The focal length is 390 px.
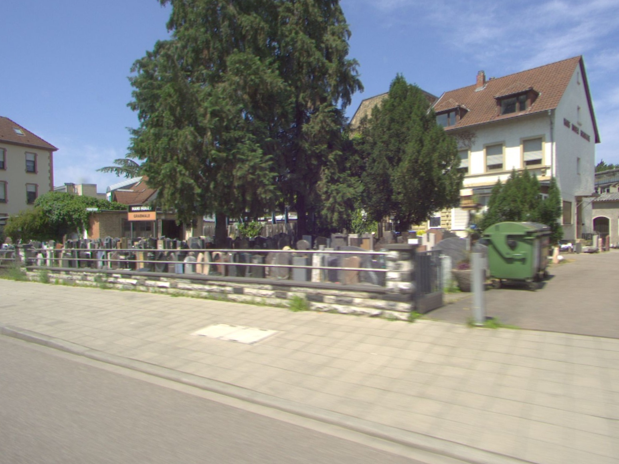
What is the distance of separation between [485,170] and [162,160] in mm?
20480

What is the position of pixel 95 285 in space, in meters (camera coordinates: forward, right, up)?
(11.05, -5.86, -1.41)

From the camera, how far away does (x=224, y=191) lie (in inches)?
515

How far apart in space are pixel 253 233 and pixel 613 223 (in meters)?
26.1

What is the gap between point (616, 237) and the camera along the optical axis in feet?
91.5

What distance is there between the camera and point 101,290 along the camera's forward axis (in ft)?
34.6

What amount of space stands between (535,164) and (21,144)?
50.3 metres

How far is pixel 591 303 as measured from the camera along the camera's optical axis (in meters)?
6.84

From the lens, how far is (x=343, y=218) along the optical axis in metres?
17.3

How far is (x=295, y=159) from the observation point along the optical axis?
17.8 meters

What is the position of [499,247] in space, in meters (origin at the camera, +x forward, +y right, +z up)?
(8.37, 4.14, -0.31)

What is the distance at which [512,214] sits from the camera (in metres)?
15.3

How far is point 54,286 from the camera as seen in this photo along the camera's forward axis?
459 inches

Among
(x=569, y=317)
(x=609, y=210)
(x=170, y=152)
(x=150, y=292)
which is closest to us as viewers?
(x=569, y=317)

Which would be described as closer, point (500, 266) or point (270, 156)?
point (500, 266)

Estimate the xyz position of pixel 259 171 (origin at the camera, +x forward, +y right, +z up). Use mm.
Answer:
(12859, -1585, 1877)

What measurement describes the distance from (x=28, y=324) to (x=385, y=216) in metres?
15.3

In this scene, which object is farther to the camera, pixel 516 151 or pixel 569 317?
pixel 516 151

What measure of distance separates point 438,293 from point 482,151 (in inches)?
856

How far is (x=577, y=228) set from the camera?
2621cm

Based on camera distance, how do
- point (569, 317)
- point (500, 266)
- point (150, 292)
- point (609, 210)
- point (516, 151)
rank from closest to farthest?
1. point (569, 317)
2. point (500, 266)
3. point (150, 292)
4. point (516, 151)
5. point (609, 210)

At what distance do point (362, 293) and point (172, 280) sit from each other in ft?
16.2

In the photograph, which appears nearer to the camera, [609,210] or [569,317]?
[569,317]
